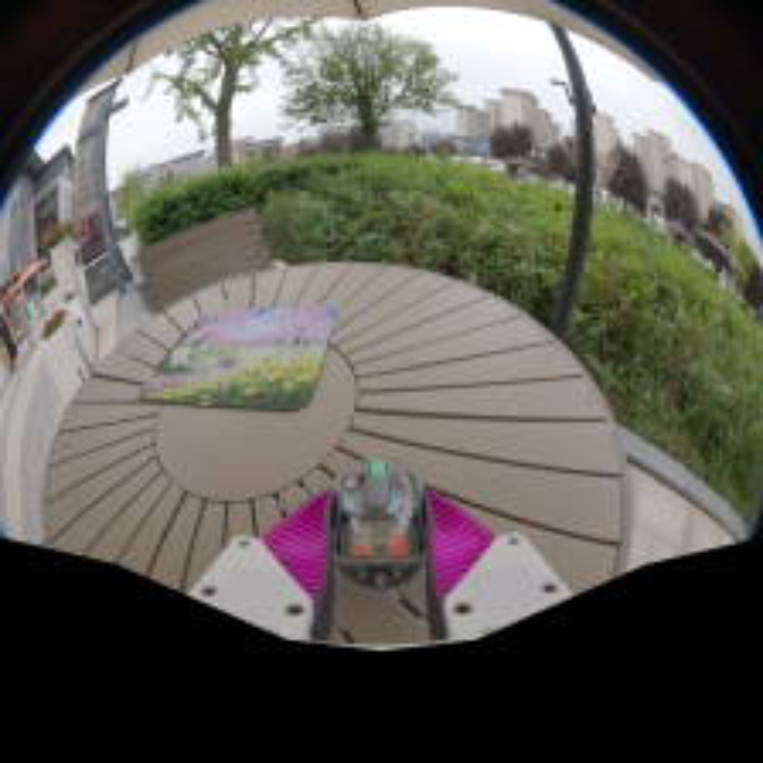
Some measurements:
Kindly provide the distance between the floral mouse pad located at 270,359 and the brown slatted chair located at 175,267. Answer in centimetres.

87.2 cm.

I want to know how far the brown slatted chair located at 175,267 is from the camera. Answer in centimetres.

83.8 cm.

